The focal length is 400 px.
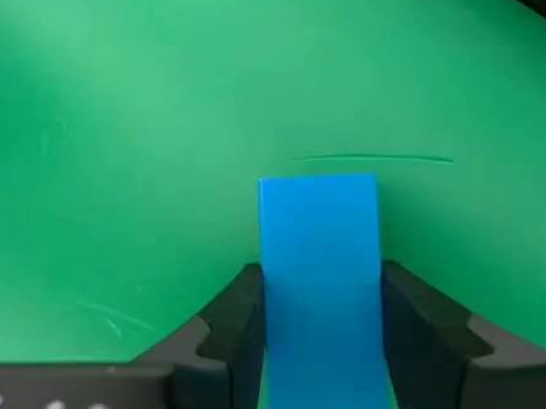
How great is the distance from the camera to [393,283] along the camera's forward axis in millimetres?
89

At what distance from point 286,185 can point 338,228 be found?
0.052 ft

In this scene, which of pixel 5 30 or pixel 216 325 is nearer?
pixel 216 325

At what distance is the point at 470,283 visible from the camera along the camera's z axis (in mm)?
98

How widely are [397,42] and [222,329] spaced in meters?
0.08

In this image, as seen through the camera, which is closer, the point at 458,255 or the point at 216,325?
the point at 216,325

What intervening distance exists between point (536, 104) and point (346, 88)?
4.5 centimetres

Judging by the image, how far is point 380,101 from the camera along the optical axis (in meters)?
0.10

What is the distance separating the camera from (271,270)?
9.3 cm

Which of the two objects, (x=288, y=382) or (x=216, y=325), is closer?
(x=216, y=325)

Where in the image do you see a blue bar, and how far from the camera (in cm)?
[319,290], 9.2 cm

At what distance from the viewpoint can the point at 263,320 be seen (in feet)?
0.30

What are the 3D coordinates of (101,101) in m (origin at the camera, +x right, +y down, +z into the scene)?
(-0.048, -0.029, 0.113)

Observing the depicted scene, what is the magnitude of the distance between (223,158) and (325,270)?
0.133 feet

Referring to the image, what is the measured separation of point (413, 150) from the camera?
9.9cm

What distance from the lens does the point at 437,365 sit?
0.07 metres

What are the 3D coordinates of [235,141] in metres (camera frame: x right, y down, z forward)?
(-0.010, -0.017, 0.107)

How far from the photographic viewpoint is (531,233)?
95 mm
